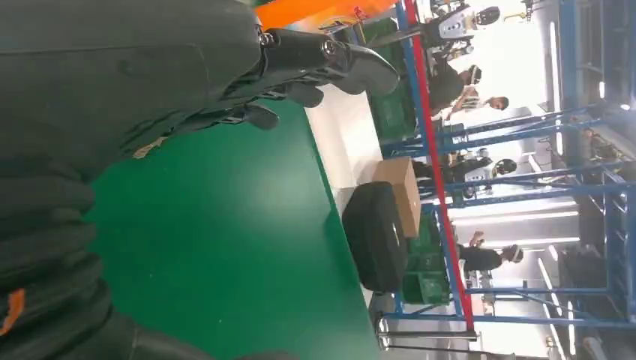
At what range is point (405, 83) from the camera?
6.890ft

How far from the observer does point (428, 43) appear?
305.3 cm

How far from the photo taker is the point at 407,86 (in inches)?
82.71
